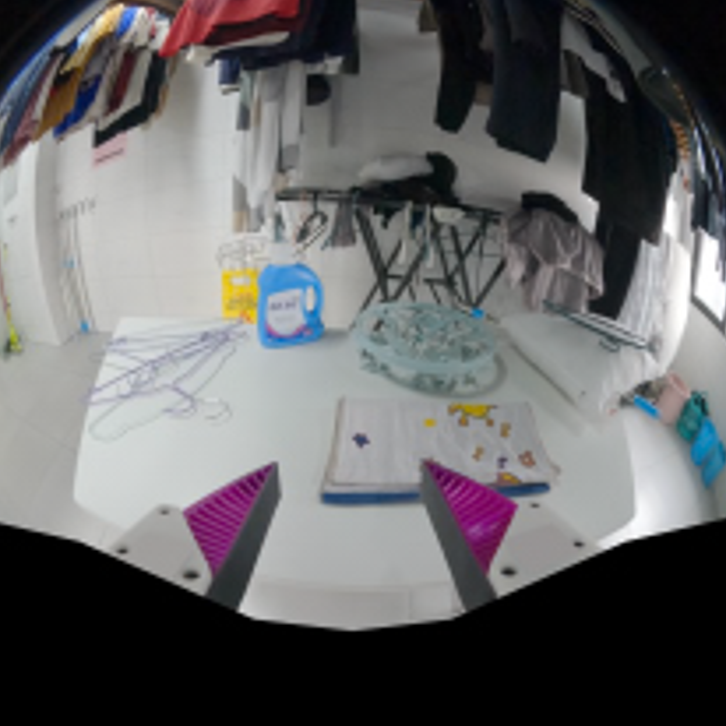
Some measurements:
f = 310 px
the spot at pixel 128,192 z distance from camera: 132.6 centimetres
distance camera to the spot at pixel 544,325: 64.8 centimetres
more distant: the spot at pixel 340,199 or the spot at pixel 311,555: the spot at pixel 340,199
